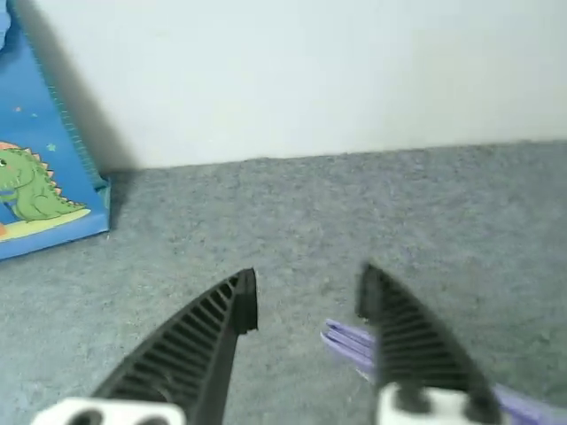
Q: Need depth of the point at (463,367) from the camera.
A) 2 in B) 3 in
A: B) 3 in
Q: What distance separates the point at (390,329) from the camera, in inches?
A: 4 in
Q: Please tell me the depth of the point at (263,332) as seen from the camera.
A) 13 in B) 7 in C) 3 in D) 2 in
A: A) 13 in
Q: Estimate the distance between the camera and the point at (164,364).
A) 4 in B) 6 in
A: A) 4 in
